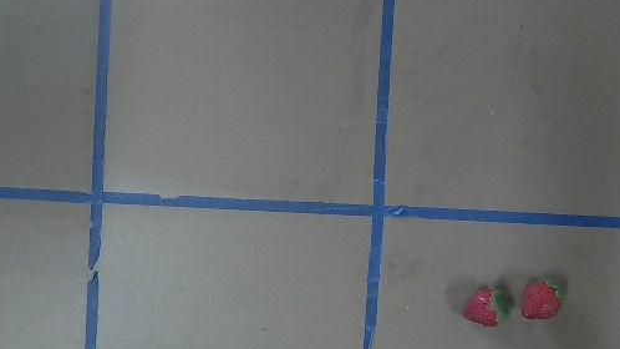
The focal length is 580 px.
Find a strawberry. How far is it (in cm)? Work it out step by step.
Location: (487, 308)
Edges: (465, 306), (507, 306)
Apparent span = 507 - 465 = 42 px
Actual span ≈ 3.4 cm
Distance from the camera = focal length * actual span / apparent span = 580 * 3.4 / 42 = 47.0 cm
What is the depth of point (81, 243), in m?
0.497
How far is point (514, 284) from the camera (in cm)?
50.1
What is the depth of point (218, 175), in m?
0.495
